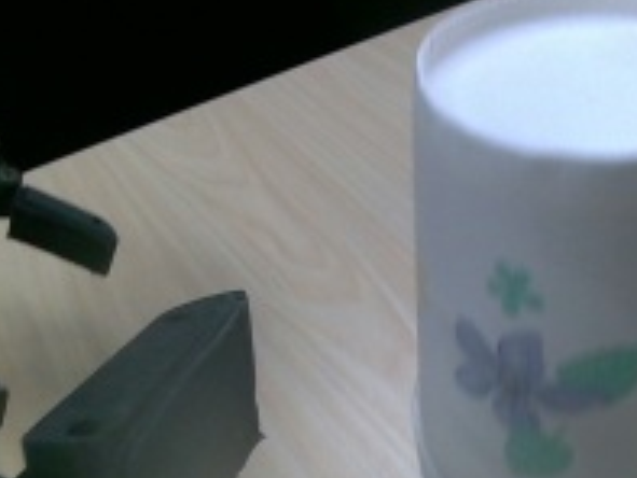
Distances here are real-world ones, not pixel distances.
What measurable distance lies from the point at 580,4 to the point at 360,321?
0.701 feet

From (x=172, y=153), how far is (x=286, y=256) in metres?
0.148

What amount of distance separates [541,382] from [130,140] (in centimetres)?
44.2

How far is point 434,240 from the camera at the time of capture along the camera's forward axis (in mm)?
112

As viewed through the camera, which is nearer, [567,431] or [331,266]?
[567,431]

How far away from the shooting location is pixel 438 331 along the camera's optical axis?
121 millimetres

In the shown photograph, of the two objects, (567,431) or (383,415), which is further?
(383,415)

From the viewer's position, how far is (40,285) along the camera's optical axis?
39.9 cm

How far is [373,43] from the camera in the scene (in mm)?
552

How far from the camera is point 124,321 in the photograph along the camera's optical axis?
0.362 meters

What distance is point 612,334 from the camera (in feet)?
0.317

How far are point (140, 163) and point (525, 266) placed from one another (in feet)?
1.351

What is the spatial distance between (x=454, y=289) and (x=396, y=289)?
225mm

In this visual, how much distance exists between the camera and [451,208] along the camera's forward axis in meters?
0.105

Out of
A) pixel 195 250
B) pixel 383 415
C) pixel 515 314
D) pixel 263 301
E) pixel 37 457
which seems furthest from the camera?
pixel 195 250

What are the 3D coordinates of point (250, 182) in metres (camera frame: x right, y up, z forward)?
(-0.037, 0.033, 0.435)

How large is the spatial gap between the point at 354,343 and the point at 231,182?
6.42 inches

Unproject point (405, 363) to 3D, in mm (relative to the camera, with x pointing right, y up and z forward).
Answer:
(38, -53, 298)

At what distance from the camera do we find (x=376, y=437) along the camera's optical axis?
0.895ft

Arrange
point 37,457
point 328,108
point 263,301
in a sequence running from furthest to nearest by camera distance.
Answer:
point 328,108 > point 263,301 > point 37,457

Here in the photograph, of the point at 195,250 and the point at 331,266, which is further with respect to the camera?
the point at 195,250

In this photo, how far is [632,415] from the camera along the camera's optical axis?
0.337ft

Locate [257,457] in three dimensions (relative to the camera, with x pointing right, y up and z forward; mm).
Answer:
(-23, -86, 280)
